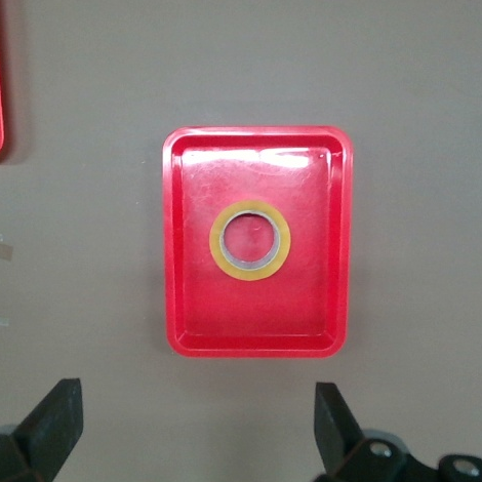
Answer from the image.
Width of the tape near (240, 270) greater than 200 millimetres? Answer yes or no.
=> No
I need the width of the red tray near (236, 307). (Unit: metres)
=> 0.26
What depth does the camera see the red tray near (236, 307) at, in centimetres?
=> 61
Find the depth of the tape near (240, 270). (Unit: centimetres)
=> 56
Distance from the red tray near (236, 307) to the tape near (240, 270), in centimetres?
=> 8
